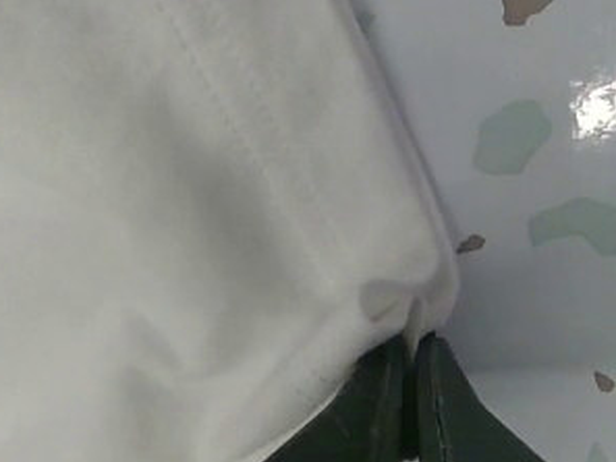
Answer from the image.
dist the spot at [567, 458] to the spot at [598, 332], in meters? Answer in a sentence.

Taking depth into account, the spot at [567, 458] and the spot at [598, 332] are 0.030 meters apart.

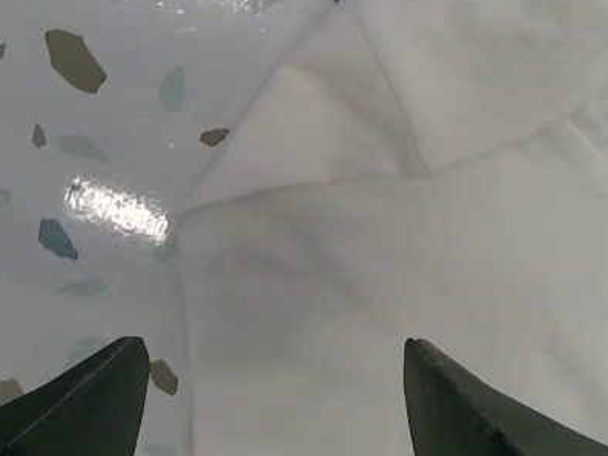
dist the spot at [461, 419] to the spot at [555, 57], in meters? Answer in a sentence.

Taking depth into account, the spot at [461, 419] and the spot at [555, 57] are 0.100 meters apart.

